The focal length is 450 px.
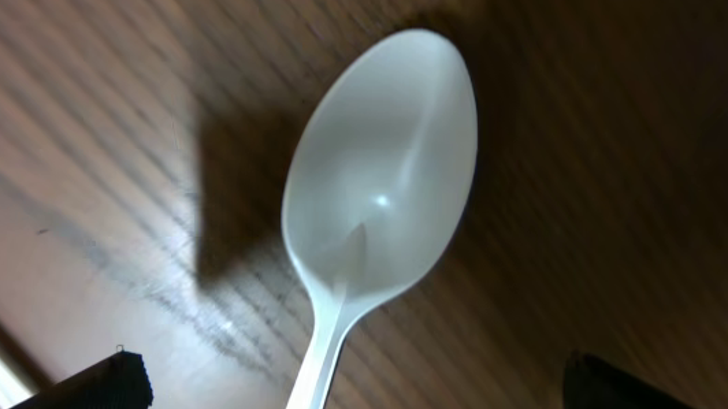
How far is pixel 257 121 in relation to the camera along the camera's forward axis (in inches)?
3.90

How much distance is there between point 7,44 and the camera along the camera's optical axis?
0.309 feet

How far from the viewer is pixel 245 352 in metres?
0.118

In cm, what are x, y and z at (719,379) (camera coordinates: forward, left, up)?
(12.1, -9.6, -4.8)

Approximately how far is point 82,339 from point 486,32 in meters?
0.127

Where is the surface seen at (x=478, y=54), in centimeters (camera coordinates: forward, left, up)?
(9.5, -2.4, 3.2)

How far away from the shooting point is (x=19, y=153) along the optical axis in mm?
101

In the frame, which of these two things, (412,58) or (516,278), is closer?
(412,58)

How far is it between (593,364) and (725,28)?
0.074 metres

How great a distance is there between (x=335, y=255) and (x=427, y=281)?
2.5 cm

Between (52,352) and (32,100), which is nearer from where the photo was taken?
(32,100)

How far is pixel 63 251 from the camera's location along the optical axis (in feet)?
0.356

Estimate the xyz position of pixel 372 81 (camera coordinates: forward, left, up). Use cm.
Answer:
(8.7, -0.2, 2.4)

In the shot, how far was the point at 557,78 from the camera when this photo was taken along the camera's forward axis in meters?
0.097

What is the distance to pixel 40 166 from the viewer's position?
0.102 metres

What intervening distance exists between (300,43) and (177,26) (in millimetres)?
26

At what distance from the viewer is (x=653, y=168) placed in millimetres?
103

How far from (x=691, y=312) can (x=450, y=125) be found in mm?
83

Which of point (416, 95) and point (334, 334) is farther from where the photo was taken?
point (334, 334)

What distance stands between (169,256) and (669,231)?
12.2 centimetres

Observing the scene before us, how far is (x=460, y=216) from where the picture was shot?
0.096m
